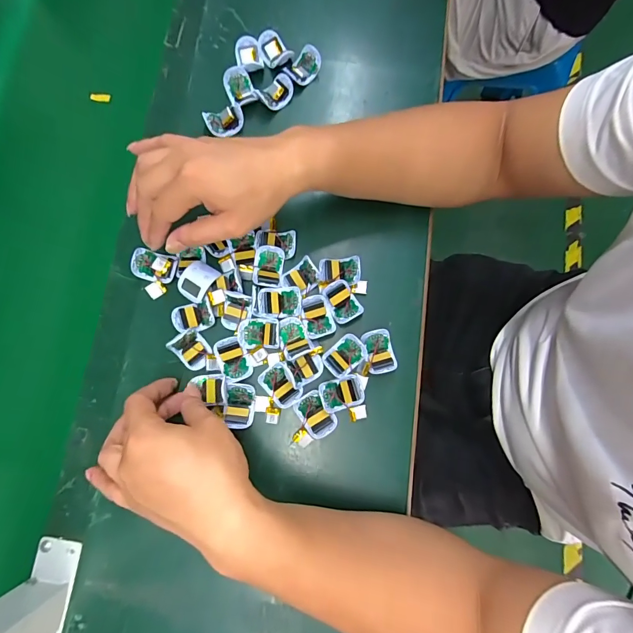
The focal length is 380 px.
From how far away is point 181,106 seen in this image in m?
0.462

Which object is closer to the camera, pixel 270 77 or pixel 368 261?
pixel 368 261

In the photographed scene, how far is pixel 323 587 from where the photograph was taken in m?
0.261

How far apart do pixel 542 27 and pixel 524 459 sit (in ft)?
2.370

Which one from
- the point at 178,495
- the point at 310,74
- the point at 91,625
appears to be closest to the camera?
the point at 178,495

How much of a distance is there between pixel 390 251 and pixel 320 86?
0.731ft

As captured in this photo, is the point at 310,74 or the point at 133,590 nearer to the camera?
the point at 133,590

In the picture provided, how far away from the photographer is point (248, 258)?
1.297 feet

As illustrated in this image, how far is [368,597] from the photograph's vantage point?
268 mm

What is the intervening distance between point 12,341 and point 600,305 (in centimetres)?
72.3

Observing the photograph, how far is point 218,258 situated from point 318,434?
0.206m

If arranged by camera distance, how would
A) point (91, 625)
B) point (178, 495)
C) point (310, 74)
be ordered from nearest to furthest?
point (178, 495) < point (91, 625) < point (310, 74)

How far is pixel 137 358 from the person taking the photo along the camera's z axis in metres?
0.381

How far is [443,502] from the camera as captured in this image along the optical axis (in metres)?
0.488

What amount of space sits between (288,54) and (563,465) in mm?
516

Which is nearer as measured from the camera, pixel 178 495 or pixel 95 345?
pixel 178 495

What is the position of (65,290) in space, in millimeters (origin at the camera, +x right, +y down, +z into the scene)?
(-401, -42, 600)

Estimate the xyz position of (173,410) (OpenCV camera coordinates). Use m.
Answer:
(-0.133, 0.087, 0.350)

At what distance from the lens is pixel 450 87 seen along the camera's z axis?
88.6 cm

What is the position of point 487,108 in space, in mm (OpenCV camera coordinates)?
(162, -197, 355)

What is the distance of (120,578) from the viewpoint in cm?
34.2

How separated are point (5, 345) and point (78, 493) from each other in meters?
0.328

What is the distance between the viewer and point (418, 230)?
0.408 meters
